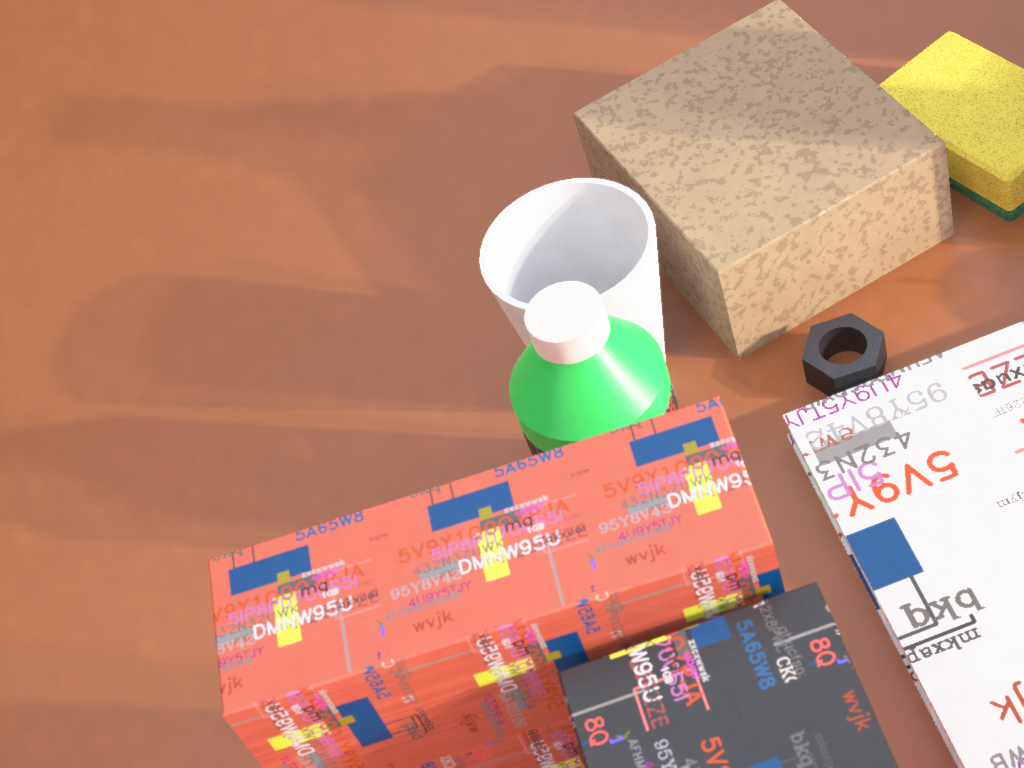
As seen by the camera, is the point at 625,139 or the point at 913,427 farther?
the point at 625,139

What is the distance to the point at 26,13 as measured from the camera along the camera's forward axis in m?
1.105

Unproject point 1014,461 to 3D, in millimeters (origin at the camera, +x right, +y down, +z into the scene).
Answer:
(201, 31, 699)

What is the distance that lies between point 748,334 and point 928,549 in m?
0.140

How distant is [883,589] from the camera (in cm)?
67.8

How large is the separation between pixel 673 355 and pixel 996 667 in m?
0.219

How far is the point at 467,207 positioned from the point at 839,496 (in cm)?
27.6

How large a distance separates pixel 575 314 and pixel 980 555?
185 millimetres

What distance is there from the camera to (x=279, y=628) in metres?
0.495

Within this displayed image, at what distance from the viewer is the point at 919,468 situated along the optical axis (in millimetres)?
709

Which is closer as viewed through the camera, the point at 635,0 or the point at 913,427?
the point at 913,427

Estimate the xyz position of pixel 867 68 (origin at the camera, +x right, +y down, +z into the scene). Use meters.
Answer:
(0.179, -0.159, 0.882)

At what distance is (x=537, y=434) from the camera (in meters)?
0.674

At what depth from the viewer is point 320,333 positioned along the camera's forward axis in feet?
2.832

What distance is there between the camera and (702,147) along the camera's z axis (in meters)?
0.791

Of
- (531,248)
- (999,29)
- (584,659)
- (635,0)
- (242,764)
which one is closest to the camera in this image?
(584,659)

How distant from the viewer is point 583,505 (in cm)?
49.5
